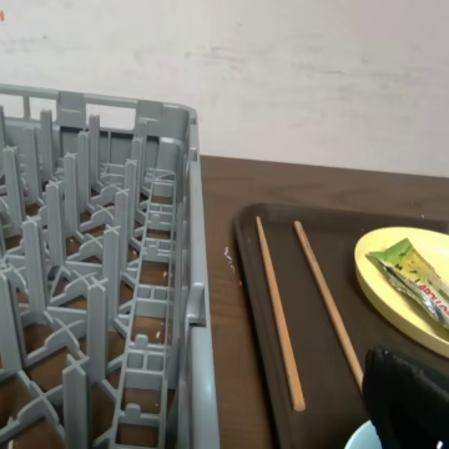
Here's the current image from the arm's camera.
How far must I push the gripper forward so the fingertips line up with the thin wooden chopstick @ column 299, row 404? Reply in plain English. Moving straight along its axis, the tool tip reaches the level of the thin wooden chopstick @ column 299, row 404 after 11.7 cm.
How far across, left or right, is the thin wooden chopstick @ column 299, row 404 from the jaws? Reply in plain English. The sideways correction needed to align the end effector with the thin wooden chopstick @ column 299, row 404 is 9.0 cm right.
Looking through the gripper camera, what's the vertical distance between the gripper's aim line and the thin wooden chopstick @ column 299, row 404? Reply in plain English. The vertical component of the thin wooden chopstick @ column 299, row 404's offset from the gripper axis, in the wrist image, is 15.2 cm down.
